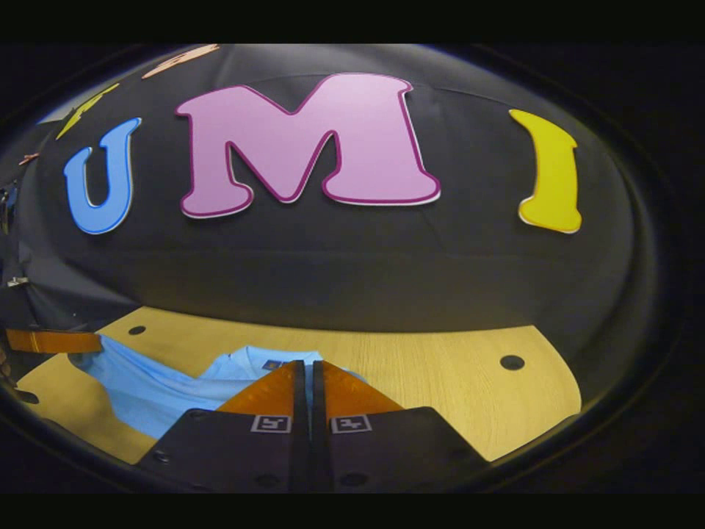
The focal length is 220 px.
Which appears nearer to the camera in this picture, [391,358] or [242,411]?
[242,411]

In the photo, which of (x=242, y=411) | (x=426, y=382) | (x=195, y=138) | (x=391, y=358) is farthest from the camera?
(x=391, y=358)

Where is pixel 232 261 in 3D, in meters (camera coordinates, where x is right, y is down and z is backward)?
(-0.209, -0.008, -0.351)

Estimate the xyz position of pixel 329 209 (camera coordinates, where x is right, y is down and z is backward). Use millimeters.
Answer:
(-29, -88, -302)

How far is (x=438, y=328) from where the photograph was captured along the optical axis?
0.45 m

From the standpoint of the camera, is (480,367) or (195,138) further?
(480,367)

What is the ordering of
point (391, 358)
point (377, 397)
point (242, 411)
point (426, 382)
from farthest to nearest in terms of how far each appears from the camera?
point (391, 358), point (426, 382), point (377, 397), point (242, 411)

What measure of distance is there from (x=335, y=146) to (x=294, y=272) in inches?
9.40

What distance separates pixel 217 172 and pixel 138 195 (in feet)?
0.72

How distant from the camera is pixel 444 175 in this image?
0.897 feet

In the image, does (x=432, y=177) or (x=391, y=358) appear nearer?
(x=432, y=177)

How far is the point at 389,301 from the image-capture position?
15.84 inches

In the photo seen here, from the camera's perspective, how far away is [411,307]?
1.346ft

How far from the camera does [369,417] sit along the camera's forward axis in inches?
2.61

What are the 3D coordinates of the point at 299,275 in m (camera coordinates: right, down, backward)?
(-0.088, 0.020, -0.368)

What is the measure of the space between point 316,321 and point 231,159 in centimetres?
37.7

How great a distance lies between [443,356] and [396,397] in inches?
6.06

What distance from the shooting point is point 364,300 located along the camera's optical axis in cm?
40.0

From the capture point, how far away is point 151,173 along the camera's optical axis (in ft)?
0.78

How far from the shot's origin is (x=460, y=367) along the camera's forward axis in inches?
13.79

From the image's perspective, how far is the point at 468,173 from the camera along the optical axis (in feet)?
0.88

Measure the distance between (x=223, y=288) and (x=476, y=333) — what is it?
0.60 metres

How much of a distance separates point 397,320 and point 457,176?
326 millimetres
